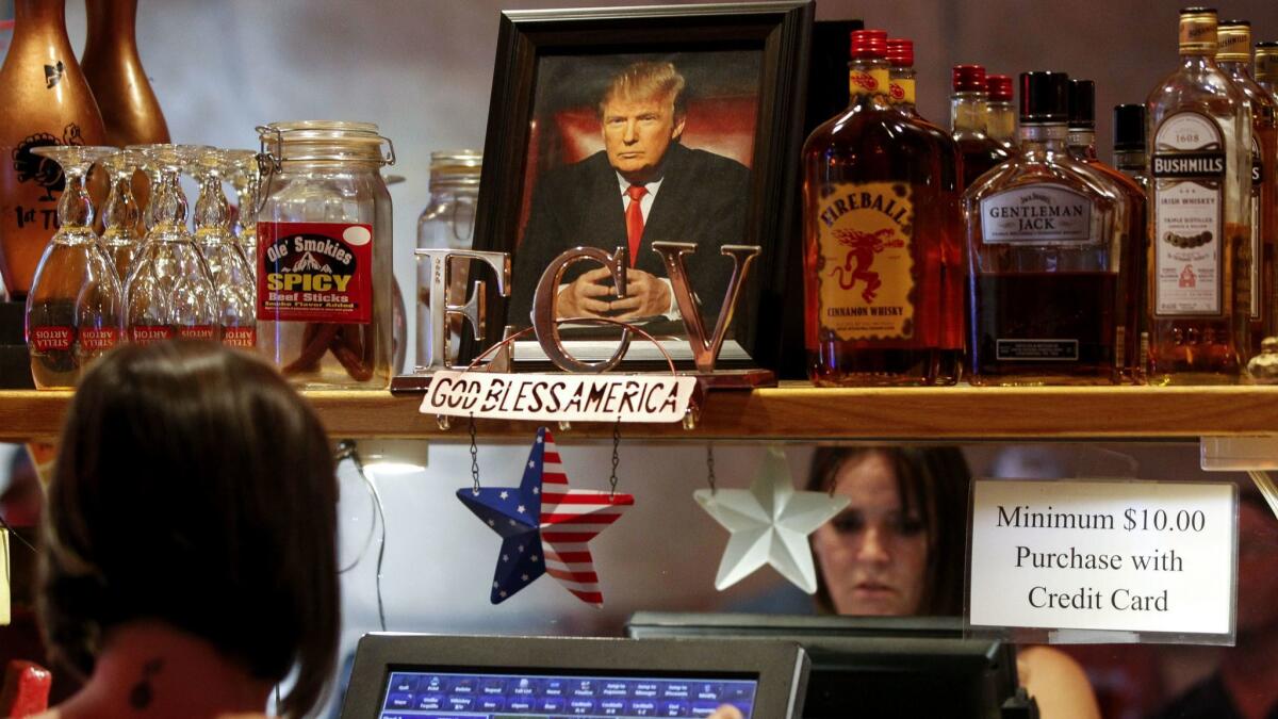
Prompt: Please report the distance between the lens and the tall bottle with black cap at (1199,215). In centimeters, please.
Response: 199.6 cm

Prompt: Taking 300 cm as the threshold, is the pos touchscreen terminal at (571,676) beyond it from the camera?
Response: no

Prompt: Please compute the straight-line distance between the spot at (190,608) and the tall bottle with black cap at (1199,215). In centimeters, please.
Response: 84.6 cm

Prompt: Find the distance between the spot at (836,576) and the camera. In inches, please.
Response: 97.6 in

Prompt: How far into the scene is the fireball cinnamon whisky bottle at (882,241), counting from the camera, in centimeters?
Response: 201.9 cm

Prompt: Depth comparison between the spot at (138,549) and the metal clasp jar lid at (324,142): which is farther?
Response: the metal clasp jar lid at (324,142)

